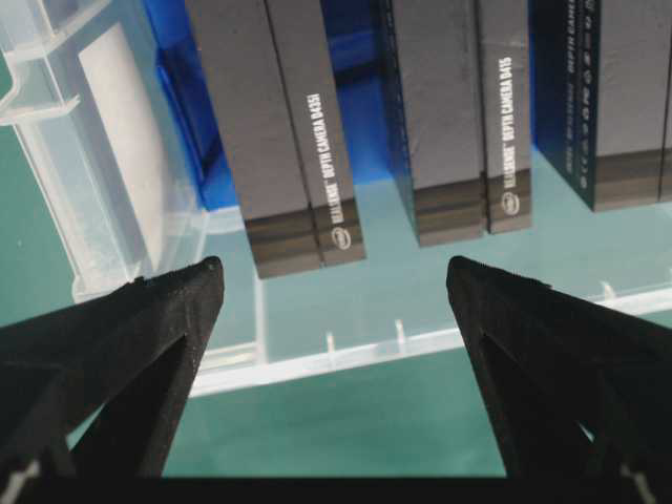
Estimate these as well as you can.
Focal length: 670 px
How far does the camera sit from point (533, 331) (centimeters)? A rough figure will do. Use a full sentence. Seen from the camera, point (533, 331) lies at a depth of 11 cm.
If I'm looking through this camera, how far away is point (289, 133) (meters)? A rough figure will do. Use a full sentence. In this image, the depth of point (289, 133) is roughly 0.29 m.
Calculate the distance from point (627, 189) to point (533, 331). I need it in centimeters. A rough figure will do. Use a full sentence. The segment joining point (627, 189) and point (533, 331) has a length of 23 cm.
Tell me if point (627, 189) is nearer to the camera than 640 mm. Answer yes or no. Yes.
